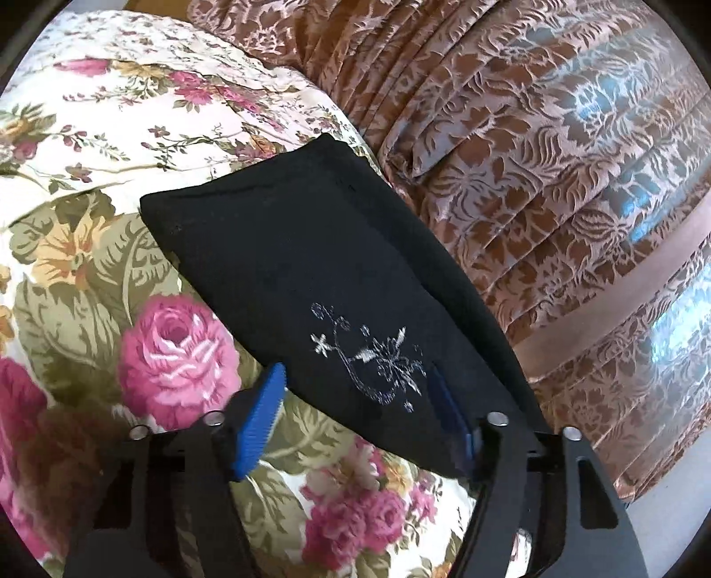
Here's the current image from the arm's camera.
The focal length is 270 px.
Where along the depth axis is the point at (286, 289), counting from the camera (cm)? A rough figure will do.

14cm

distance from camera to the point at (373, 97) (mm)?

391mm

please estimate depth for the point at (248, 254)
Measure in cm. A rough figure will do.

13cm

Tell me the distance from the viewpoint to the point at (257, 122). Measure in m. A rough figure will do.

0.23m

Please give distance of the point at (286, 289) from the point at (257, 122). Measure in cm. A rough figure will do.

21cm

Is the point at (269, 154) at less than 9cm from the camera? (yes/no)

no

